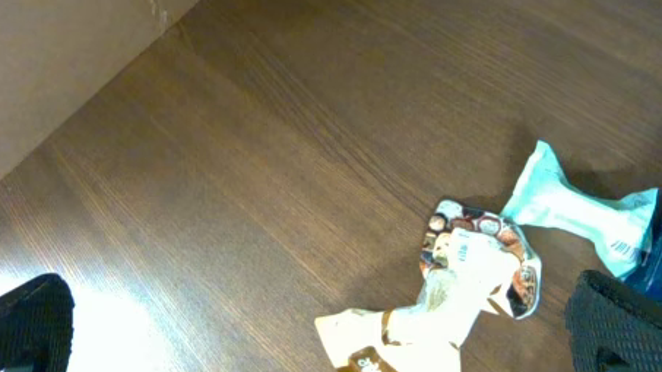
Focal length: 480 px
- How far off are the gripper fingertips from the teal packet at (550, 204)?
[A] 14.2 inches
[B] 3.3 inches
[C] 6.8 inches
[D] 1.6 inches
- [A] 14.2 inches
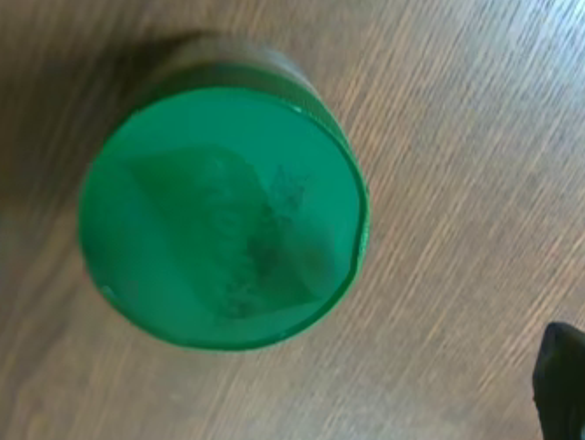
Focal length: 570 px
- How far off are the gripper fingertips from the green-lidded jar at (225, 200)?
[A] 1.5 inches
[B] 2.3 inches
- [A] 1.5 inches
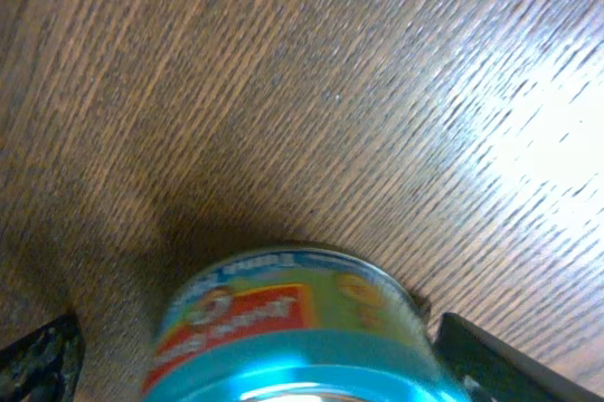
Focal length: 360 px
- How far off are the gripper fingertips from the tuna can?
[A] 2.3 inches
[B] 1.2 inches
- [B] 1.2 inches
